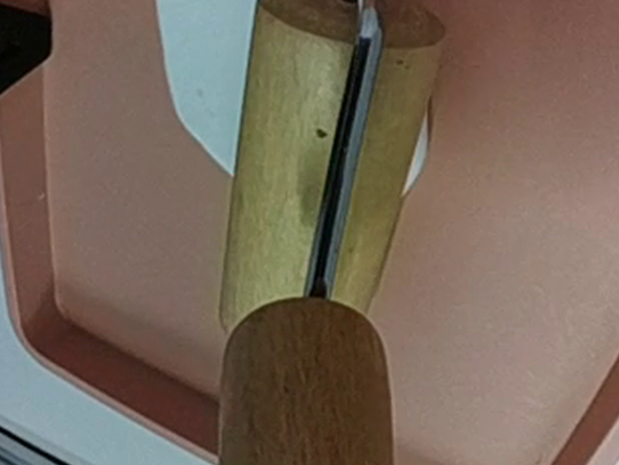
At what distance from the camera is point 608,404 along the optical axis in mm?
176

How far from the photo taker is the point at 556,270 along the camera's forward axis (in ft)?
0.589

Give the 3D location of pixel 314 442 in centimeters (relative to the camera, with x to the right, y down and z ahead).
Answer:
(0.1, 2.8, 8.9)

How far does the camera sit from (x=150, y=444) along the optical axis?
33.0 centimetres

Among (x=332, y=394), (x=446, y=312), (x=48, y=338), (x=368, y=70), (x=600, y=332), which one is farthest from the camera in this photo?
(x=48, y=338)

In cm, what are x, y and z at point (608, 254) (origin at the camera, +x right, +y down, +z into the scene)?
(7.9, 0.6, 17.0)

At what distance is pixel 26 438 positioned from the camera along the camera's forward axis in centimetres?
40.3

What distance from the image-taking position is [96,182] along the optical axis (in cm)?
25.1

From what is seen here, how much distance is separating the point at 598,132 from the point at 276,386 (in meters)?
0.109

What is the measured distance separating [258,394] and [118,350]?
8.16 inches

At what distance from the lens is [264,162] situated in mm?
146

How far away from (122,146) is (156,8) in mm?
54

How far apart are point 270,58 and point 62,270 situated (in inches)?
7.36

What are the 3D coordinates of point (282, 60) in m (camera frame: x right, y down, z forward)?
(-0.005, -0.034, 0.132)

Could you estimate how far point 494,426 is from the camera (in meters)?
0.211

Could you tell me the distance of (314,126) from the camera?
0.443 feet

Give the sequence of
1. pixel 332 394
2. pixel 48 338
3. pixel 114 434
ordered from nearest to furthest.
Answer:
pixel 332 394, pixel 48 338, pixel 114 434

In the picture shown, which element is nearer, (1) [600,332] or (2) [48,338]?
(1) [600,332]

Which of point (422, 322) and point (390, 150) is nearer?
point (390, 150)

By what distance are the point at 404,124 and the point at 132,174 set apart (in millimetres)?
129

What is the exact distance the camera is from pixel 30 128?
0.248 m

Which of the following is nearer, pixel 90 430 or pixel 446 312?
pixel 446 312
